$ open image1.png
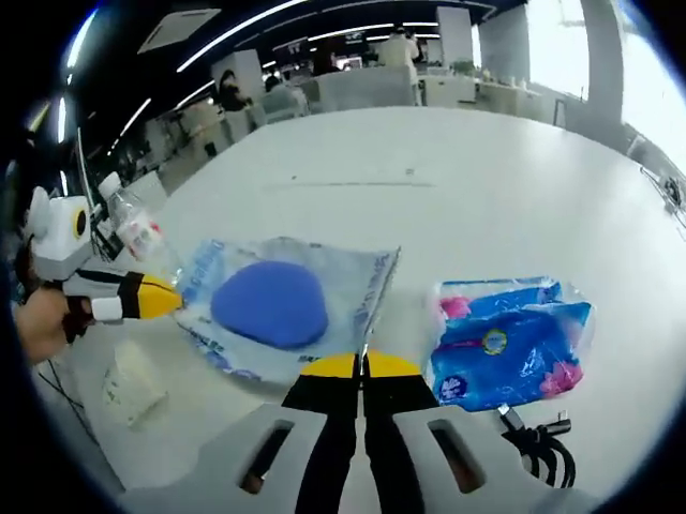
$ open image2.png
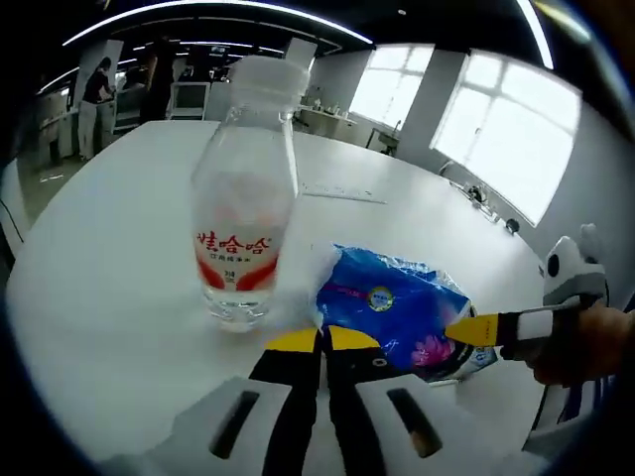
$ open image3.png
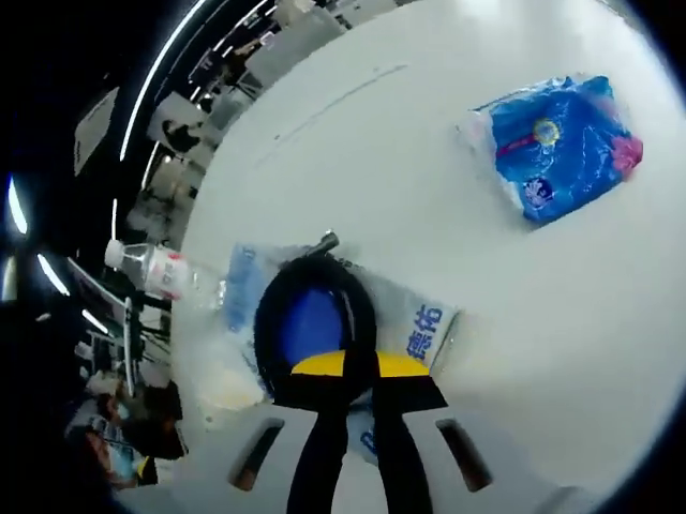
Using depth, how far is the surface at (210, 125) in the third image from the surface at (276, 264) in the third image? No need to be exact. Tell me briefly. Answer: Looks like 313 centimetres.
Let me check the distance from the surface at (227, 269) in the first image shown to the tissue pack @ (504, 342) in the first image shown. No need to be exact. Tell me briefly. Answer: roughly 25 centimetres
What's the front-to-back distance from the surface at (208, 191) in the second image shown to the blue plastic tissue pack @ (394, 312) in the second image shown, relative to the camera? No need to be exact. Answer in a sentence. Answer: The blue plastic tissue pack @ (394, 312) in the second image shown is 6 centimetres farther back.
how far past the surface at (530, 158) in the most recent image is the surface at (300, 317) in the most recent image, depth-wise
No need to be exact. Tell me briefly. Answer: 6 centimetres more distance.
